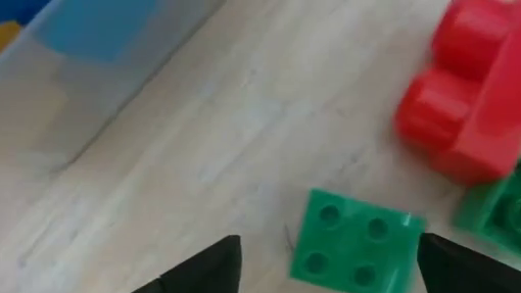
Input: To make space for a caption beside the four-stud green block near (357, 245), away from the red block near (483, 87), should the image be padded on the right or left edge?
Output: left
Input: Suppose a detector swapped the horizontal pixel positions of the four-stud green block near (357, 245) and the red block near (483, 87), with x growing rightward. Would the x-value it gives the four-stud green block near (357, 245) be too small or too large?
Output: too large
